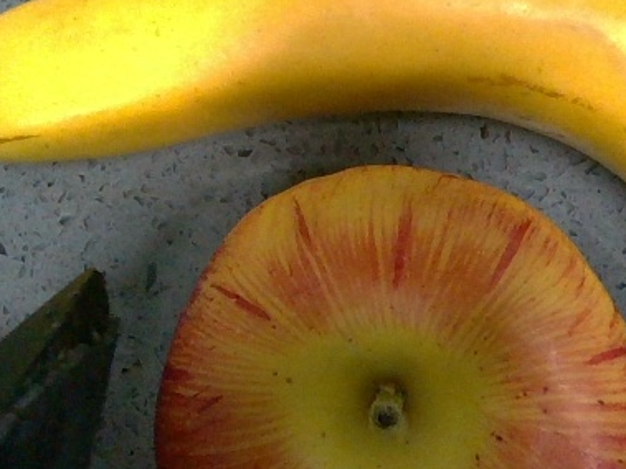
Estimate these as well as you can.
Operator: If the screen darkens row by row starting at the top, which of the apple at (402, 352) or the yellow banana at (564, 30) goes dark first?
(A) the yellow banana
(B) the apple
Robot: (A) the yellow banana
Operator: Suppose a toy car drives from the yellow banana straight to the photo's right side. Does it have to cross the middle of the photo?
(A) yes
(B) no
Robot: (B) no
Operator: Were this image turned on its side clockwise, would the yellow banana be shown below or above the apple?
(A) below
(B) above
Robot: (A) below
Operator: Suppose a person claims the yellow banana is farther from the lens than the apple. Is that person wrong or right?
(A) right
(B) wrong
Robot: (A) right
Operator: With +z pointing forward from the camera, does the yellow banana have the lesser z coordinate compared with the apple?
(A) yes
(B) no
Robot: (B) no
